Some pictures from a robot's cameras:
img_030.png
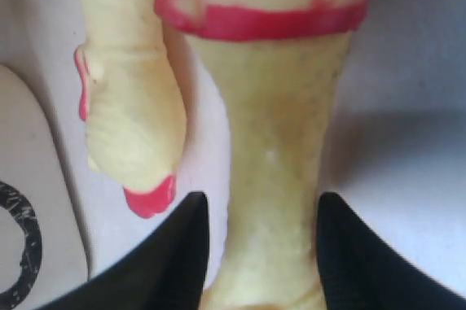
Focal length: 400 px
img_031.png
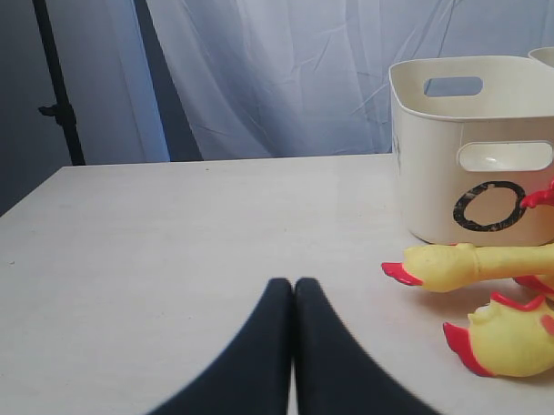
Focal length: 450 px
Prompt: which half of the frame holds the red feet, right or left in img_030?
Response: left

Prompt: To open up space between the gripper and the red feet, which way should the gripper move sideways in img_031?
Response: left

